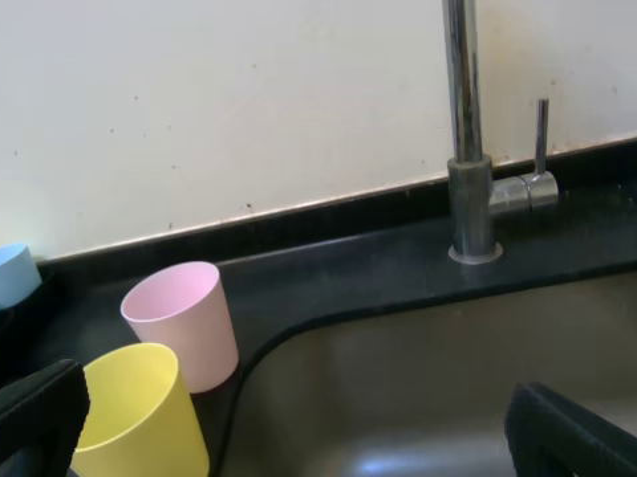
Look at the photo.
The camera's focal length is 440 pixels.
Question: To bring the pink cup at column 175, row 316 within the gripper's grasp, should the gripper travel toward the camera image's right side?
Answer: No

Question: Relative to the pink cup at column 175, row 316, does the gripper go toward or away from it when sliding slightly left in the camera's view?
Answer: Toward

